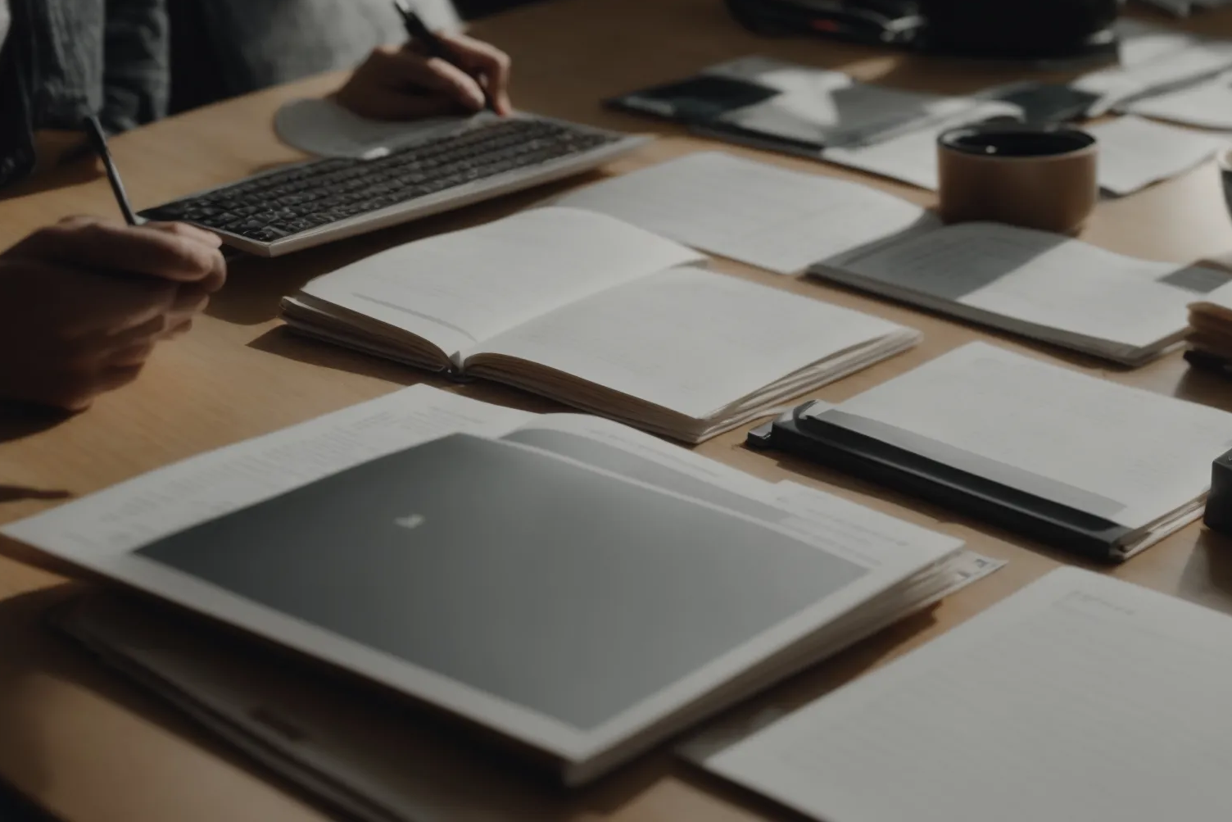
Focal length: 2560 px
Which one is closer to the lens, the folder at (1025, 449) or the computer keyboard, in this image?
folder
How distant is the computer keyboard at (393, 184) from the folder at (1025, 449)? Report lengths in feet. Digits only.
1.7
